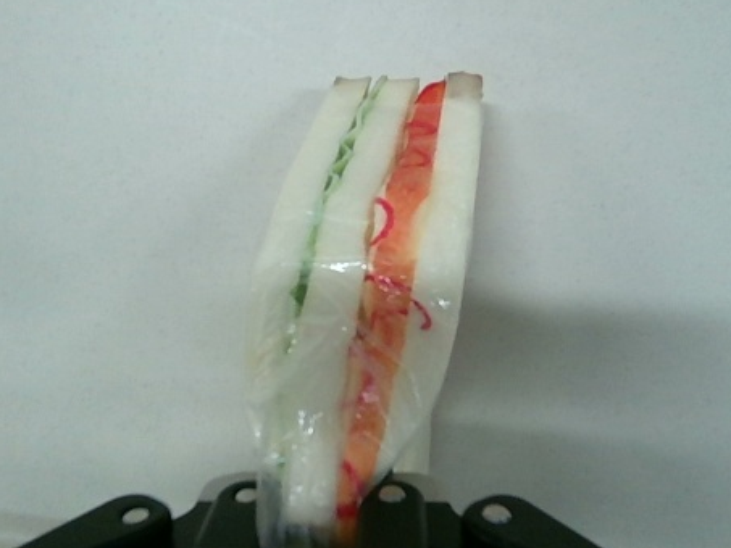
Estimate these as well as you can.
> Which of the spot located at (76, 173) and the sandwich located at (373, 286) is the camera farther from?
Farther: the spot located at (76, 173)
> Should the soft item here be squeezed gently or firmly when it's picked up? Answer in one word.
Gently
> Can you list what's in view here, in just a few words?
Wrapped sandwich, black gripper fingers, plain pale surface
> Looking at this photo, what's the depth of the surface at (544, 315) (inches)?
8.6 inches or so.
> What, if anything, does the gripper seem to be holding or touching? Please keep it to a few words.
A plastic-wrapped sandwich
